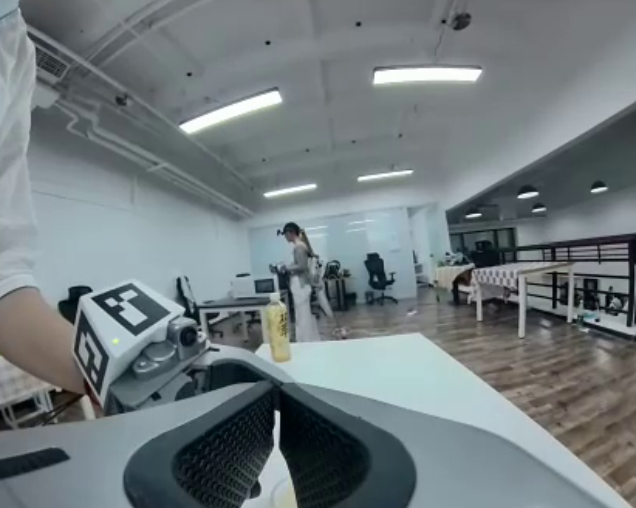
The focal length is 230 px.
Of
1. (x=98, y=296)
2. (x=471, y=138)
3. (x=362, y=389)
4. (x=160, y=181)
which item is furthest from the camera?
(x=471, y=138)

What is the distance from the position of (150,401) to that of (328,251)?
16.699ft

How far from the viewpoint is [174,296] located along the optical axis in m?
2.875

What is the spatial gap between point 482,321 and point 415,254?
7.864 feet

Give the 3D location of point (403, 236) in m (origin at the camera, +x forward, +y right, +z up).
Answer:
(5.258, 1.921, 0.403)

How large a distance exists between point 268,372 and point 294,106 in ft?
11.582

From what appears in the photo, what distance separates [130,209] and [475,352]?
429.3cm

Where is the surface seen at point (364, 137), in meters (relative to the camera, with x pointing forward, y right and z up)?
(4.038, 0.876, 2.094)

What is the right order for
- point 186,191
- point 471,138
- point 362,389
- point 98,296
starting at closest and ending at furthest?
point 98,296 < point 362,389 < point 186,191 < point 471,138

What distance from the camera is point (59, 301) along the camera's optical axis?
1308 millimetres

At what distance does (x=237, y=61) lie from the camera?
2026 mm

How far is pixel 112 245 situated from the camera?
78.53 inches

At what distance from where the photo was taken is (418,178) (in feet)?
17.539

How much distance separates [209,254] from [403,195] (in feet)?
14.310

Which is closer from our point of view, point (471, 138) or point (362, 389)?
point (362, 389)

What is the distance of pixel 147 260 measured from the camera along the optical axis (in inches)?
98.16

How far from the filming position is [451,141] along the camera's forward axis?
14.434 ft

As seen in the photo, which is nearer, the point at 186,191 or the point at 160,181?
the point at 160,181

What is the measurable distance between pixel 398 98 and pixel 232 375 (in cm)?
396.0

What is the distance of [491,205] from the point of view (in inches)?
198.09

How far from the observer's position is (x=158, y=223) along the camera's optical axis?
2743 mm

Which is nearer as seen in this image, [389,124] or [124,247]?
[124,247]

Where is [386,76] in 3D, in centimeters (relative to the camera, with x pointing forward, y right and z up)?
(190.5, 68.2, 163.4)
